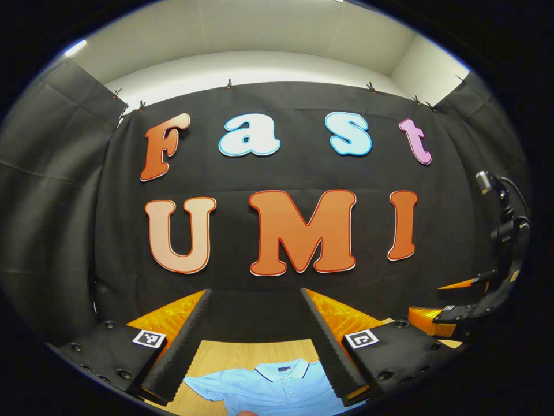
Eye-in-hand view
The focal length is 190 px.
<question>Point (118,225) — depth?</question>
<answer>63.2 centimetres</answer>
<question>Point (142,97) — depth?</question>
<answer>85.8 centimetres</answer>
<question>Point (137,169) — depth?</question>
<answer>71.1 centimetres</answer>
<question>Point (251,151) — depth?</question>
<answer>69.0 centimetres</answer>
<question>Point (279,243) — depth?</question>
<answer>60.5 centimetres</answer>
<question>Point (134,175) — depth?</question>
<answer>70.2 centimetres</answer>
